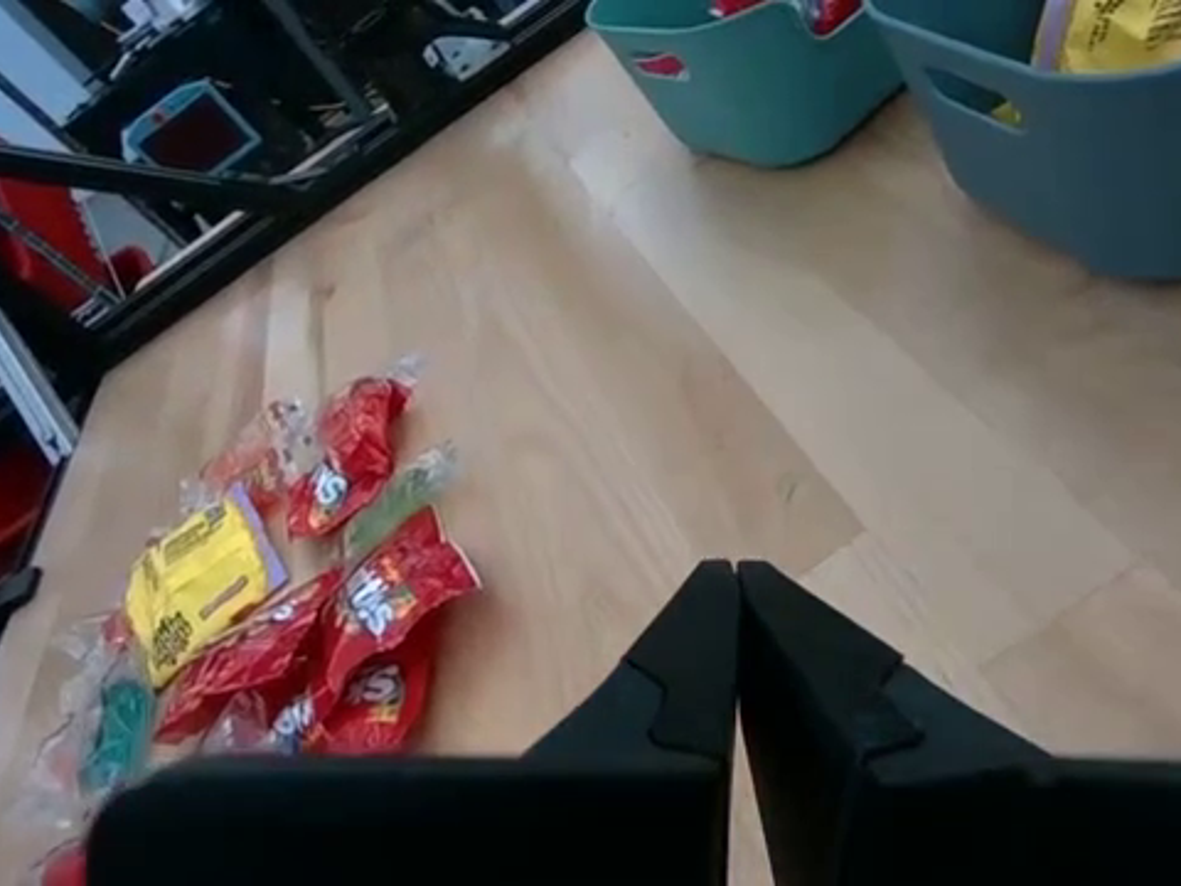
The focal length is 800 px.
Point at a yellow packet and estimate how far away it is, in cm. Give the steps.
Position in the image: (205, 574)
Opposite edges: (135, 633), (261, 526)
Span in the image = sqrt((261 - 135)**2 + (633 - 526)**2) = 165 px
Real span ~ 7.5 cm
Depth = focal length * real span / span in the image = 800 * 7.5 / 165 = 36.4 cm
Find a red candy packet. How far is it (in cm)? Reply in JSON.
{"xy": [338, 488], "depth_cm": 35.7}
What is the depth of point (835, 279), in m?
0.307
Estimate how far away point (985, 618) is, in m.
0.199
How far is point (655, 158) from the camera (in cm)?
44.2
